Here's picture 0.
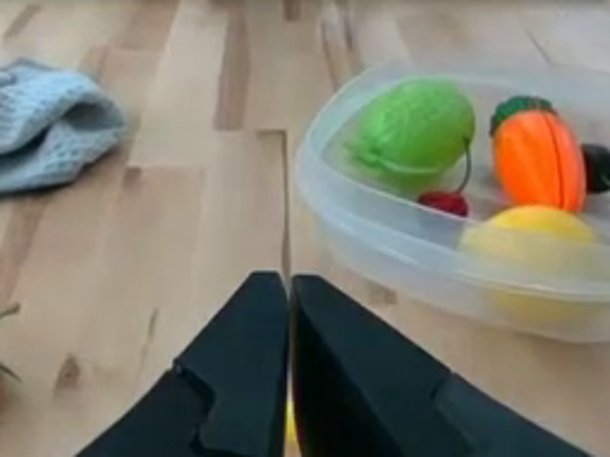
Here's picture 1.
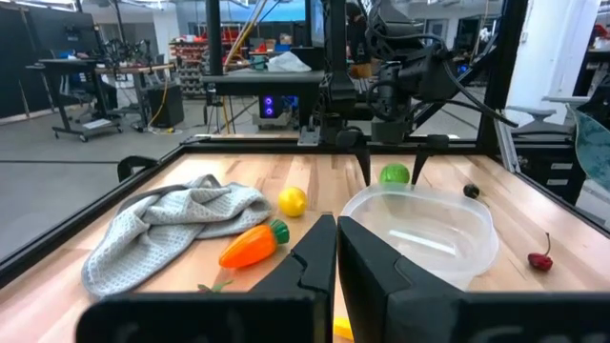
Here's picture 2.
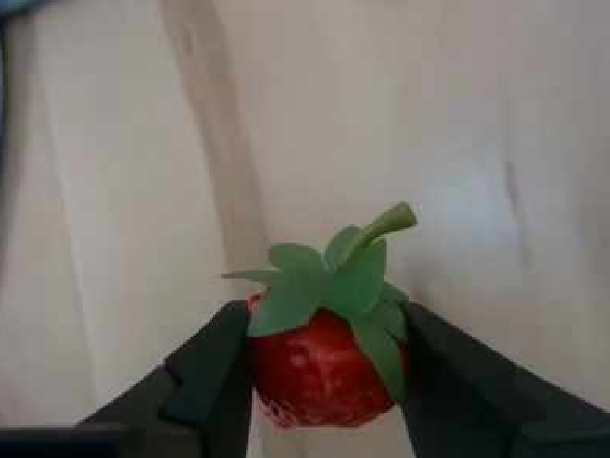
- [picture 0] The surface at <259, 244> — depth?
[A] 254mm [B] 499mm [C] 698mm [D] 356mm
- [D] 356mm
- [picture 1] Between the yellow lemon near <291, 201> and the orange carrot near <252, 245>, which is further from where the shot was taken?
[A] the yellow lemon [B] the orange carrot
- [A] the yellow lemon
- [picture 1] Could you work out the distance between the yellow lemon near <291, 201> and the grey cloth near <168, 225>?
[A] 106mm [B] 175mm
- [B] 175mm
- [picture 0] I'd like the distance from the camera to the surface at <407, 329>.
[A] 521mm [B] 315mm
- [B] 315mm
